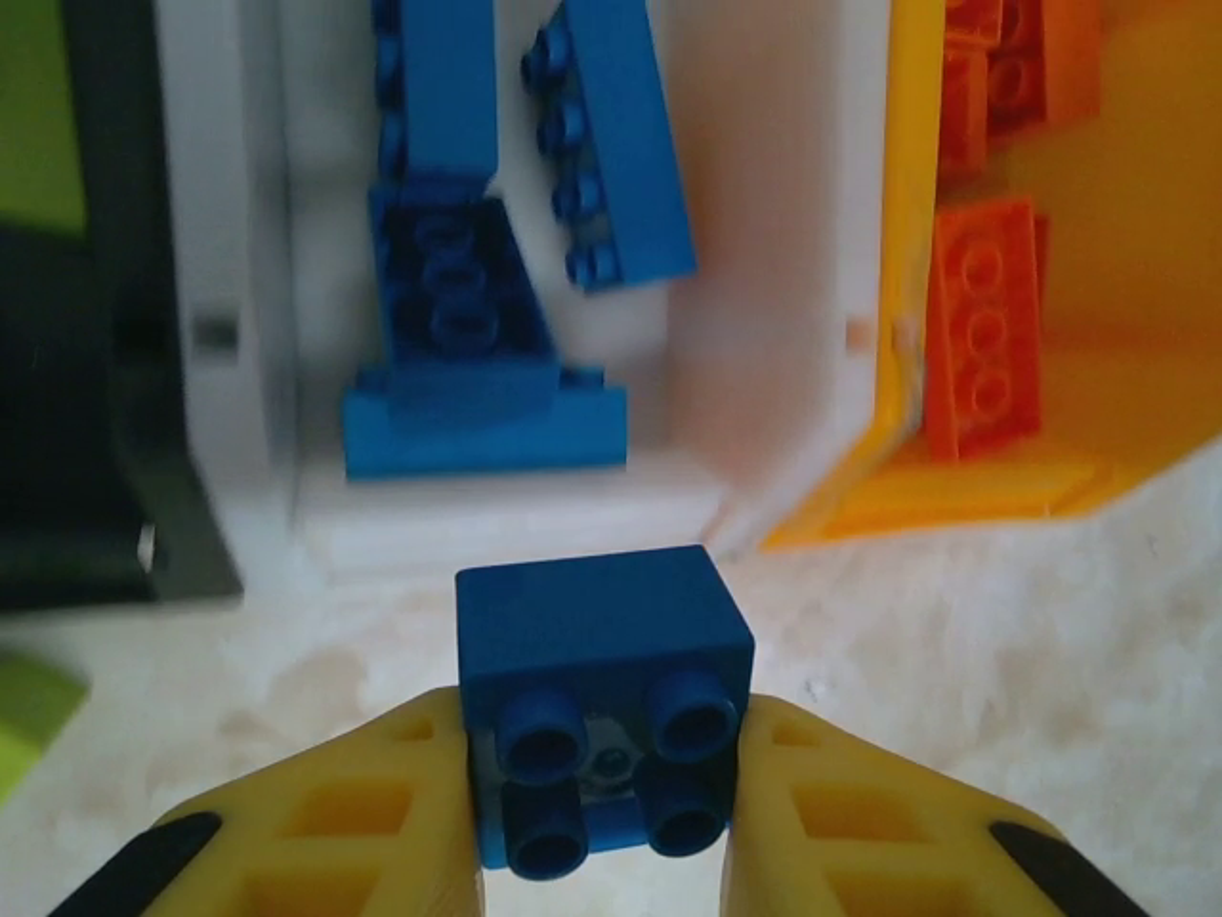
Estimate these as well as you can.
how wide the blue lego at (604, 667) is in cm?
Probably around 3.1 cm.
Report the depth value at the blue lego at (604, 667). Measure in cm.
I'd estimate 7.9 cm.
